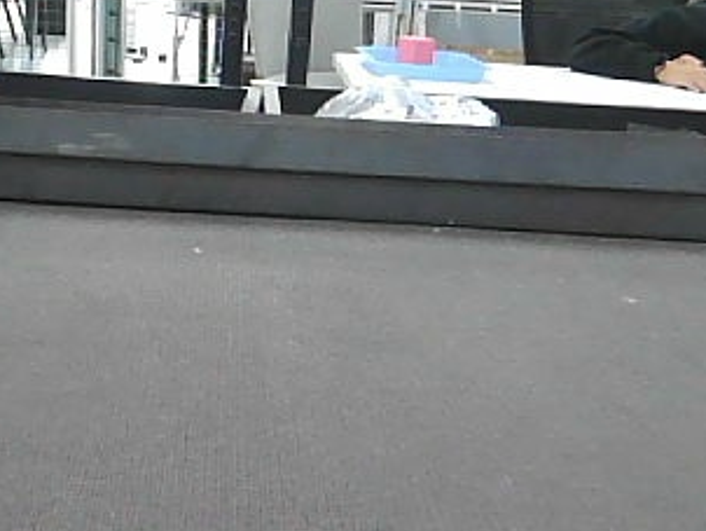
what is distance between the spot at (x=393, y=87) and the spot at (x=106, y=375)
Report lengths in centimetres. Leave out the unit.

118.3

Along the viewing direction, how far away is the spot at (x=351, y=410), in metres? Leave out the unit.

0.577

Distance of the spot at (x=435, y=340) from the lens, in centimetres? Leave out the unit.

68.5

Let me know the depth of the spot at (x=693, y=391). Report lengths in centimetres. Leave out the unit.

64.4

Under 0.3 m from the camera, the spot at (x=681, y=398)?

no

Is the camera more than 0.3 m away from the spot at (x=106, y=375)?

yes

